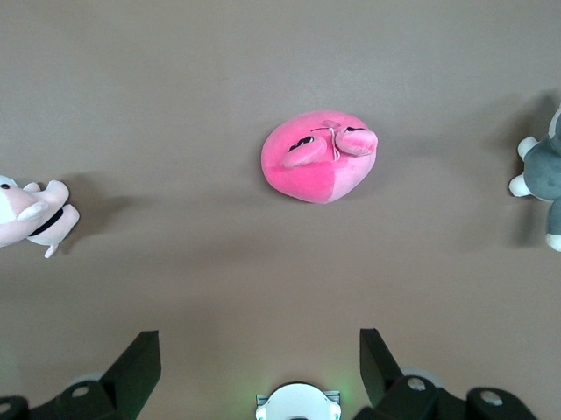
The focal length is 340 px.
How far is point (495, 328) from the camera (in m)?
0.719
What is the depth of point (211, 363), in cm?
74.0
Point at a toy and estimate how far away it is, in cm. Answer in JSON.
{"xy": [318, 155], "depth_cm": 46.0}
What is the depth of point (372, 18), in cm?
58.2
